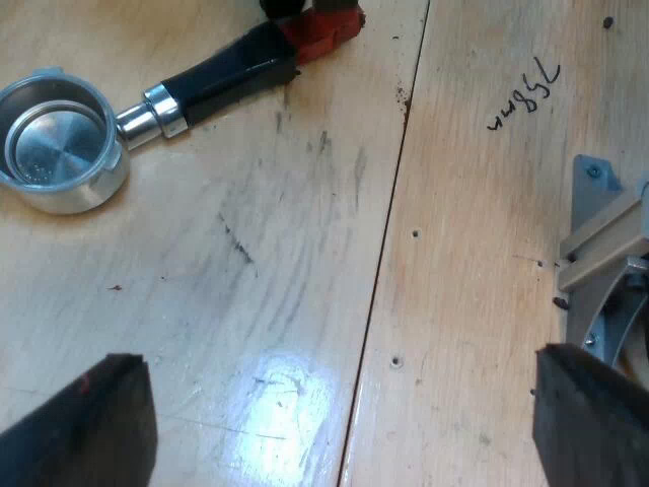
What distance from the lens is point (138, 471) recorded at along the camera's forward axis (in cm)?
11.1

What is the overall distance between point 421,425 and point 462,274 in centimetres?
8.2

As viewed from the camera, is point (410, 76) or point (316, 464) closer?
point (316, 464)

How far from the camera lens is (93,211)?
1.020ft

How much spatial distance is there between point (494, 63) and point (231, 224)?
192mm

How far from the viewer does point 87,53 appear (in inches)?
13.48

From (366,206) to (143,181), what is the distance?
0.385ft

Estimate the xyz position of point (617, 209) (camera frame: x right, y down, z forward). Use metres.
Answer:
(0.131, -0.023, 0.285)

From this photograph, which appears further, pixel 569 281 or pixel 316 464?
pixel 569 281

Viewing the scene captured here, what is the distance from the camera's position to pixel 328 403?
292mm

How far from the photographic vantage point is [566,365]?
107mm

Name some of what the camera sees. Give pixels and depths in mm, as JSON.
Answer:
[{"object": "metal bracket", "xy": [601, 238], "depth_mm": 299}, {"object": "holder", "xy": [62, 142], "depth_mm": 299}, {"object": "table", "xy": [304, 202], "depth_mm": 328}, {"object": "handle", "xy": [229, 74], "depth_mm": 321}]

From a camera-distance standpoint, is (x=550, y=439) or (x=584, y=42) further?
(x=584, y=42)

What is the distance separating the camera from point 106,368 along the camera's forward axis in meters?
0.106

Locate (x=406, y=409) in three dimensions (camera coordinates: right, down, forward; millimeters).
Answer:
(35, 72, 295)

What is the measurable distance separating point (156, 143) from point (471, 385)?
0.673 ft

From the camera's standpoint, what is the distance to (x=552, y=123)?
1.205 ft

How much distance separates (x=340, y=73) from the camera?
36.0 cm
